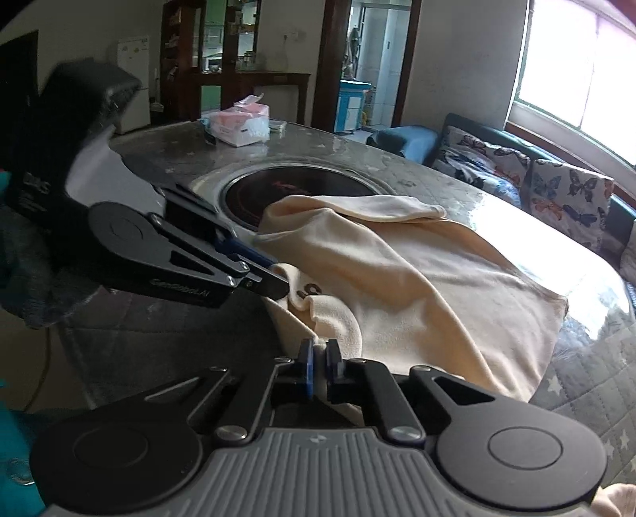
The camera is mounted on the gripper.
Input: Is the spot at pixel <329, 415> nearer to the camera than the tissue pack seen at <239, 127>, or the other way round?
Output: the spot at pixel <329, 415>
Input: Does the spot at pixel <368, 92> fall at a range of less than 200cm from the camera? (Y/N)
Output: N
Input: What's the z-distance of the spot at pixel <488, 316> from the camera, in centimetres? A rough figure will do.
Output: 25cm
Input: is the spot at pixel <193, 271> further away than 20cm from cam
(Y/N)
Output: N
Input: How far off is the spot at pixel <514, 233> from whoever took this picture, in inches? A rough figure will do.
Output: 16in
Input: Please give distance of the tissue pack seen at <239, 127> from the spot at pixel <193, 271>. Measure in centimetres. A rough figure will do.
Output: 51cm
